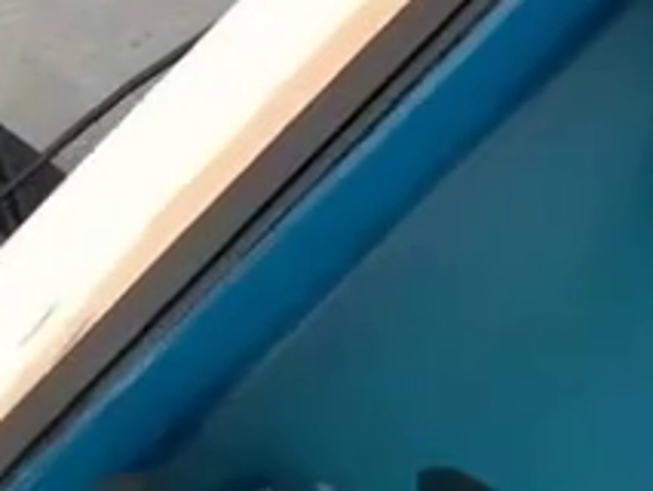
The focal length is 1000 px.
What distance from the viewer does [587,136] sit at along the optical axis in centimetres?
18.7

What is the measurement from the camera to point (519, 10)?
5.11 inches

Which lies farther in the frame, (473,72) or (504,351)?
(504,351)

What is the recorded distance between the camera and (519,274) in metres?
0.18

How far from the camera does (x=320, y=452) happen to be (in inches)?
7.15

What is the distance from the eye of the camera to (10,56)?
108.0 cm

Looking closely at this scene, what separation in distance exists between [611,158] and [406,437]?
0.202ft

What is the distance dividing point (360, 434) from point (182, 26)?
3.132ft

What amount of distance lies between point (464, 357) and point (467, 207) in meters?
0.03

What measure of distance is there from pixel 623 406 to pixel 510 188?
0.04 m

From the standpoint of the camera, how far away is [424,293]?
0.606 feet

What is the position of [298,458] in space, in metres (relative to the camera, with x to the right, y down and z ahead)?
(-0.005, 0.039, 0.181)

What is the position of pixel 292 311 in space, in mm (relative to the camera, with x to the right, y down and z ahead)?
(-6, 12, 171)

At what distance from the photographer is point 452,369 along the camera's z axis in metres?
0.18

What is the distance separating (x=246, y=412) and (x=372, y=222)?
0.04 meters

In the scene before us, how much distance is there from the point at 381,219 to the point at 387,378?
3.2 centimetres

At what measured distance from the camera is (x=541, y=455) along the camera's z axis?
7.19 inches

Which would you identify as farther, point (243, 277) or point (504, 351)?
point (504, 351)

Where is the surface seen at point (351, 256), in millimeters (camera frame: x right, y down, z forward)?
(4, 2, 175)

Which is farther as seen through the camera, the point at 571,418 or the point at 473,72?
the point at 571,418

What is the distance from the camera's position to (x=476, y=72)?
13.7cm
